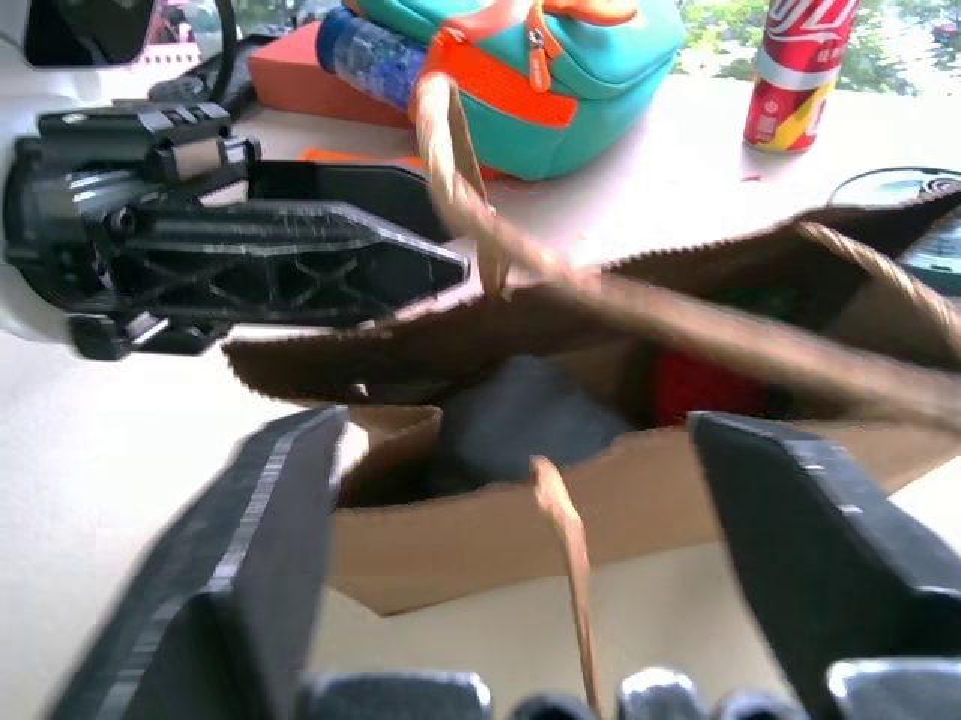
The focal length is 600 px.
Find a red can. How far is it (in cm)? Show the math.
Pixel: (805, 30)
Opposite edges: (755, 61), (835, 81)
Span in pixels = √((835 − 755)² + (81 − 61)²) = 82 px
True span ≈ 5.6 cm
Distance from the camera = focal length × true span / span in pixels = 600 × 5.6 / 82 = 41.0 cm
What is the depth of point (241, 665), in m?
0.060
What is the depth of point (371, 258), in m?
0.129
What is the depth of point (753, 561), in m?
0.082
